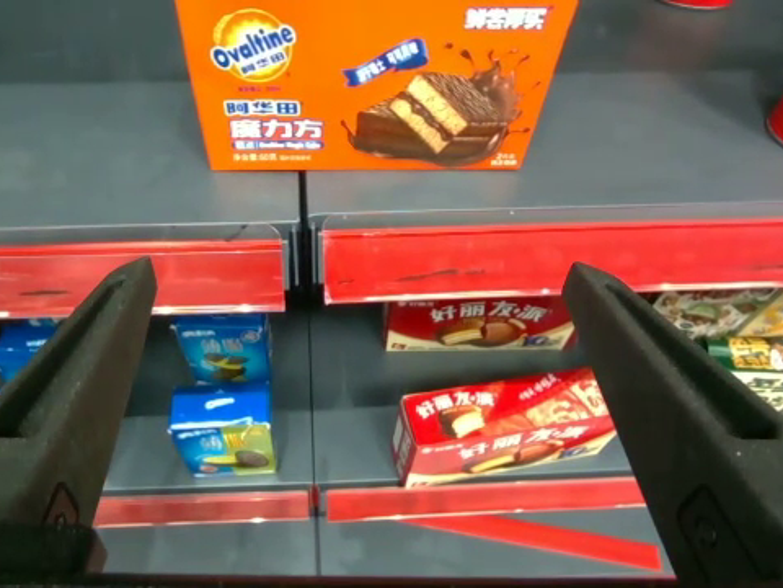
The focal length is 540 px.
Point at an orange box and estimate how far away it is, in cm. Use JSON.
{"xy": [348, 84], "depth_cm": 26.5}
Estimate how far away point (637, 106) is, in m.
0.342
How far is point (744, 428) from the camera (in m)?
0.080
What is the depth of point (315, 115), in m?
0.279
